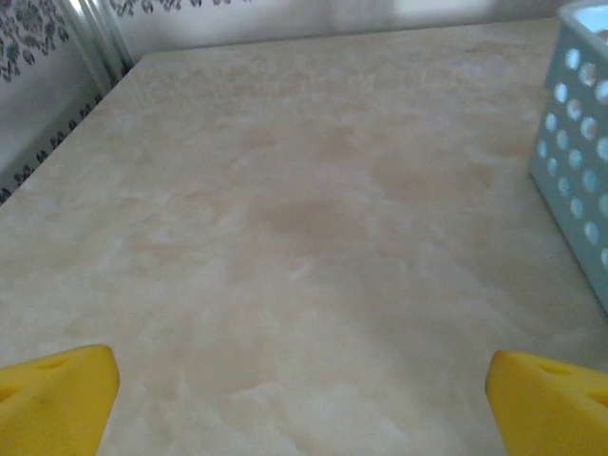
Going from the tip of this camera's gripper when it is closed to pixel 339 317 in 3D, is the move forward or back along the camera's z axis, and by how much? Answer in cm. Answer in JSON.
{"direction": "forward", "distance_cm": 7.5}

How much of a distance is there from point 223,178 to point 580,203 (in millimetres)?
196

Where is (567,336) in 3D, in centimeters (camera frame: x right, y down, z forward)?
(10.9, 4.3, 14.9)

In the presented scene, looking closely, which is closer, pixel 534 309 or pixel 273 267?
pixel 534 309

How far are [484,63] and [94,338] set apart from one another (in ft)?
1.139

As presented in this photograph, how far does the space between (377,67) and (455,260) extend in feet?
0.722

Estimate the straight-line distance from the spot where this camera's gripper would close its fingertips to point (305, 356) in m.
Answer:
0.068

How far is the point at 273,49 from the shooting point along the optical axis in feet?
1.290

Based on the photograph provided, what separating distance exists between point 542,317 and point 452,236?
5.5cm

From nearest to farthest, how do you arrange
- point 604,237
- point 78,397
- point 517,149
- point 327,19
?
point 78,397, point 604,237, point 517,149, point 327,19

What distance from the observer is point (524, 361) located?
0.268 feet

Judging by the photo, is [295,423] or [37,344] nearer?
[295,423]

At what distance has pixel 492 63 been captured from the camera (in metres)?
0.310

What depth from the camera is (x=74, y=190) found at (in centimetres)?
26.7

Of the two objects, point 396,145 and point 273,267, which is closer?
point 273,267

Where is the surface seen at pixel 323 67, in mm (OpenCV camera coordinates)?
(24, -152, 347)

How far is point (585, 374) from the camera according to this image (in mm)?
76

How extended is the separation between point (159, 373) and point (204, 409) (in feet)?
0.093

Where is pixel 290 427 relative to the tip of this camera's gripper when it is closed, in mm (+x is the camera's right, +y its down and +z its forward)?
(-4, 40, 47)

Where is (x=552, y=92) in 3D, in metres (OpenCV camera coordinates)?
(0.115, -0.062, 0.166)

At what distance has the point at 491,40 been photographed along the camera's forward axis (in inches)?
13.37

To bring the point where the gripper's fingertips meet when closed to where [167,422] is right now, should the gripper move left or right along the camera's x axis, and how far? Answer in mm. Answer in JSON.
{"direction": "left", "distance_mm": 53}

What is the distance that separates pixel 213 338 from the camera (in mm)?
171

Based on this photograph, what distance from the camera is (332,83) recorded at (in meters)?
0.324

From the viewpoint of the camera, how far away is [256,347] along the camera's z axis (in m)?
0.165

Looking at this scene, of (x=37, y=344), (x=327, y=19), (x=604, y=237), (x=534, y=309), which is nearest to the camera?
(x=604, y=237)

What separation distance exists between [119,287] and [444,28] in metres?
0.378
